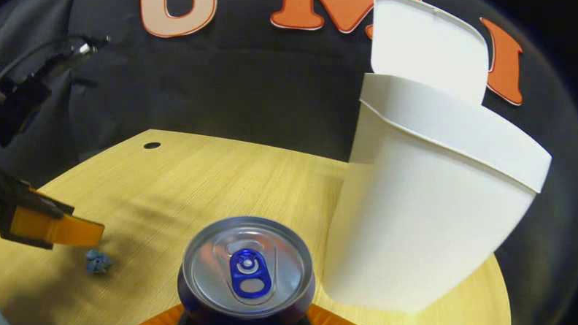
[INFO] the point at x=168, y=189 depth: 41 centimeters
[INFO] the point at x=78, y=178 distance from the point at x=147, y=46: 46 centimeters
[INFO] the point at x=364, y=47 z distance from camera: 45 centimeters
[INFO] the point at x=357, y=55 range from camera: 47 centimeters
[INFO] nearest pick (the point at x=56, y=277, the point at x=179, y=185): The point at x=56, y=277
